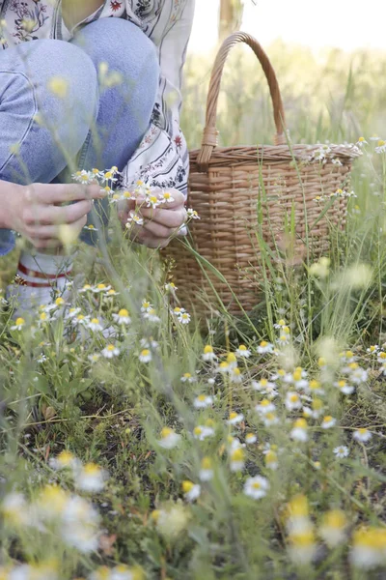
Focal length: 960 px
narrower than 0.7 feet, the basket handle?
[1] Yes
[2] No

[1]

